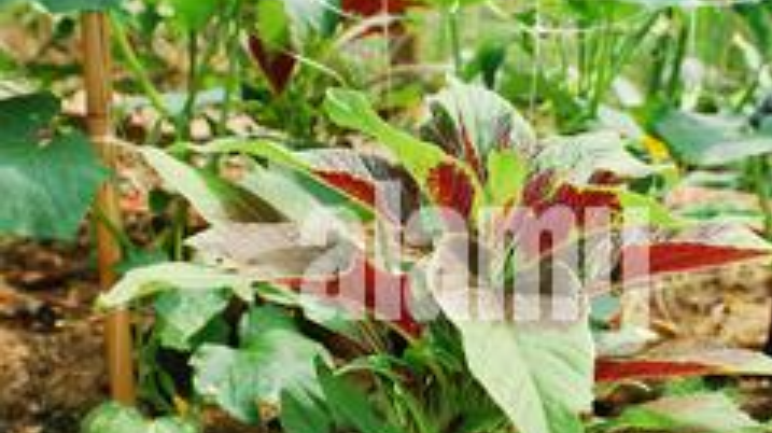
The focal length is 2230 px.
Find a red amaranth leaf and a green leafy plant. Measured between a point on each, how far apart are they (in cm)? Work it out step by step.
Red amaranth leaf: at (683, 256), depth: about 144.1 cm
Green leafy plant: at (424, 418), depth: about 147.5 cm
Offset in the image plane: about 19.8 cm
Depth offset = 147.5 - 144.1 = 3.4 cm
Distance = sqrt(offset in the image plane^2 + depth offset^2) = sqrt(19.8^2 + 3.4^2) = 20.1 cm
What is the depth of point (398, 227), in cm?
146.0
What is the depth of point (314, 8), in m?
1.950
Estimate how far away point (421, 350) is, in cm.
145.5
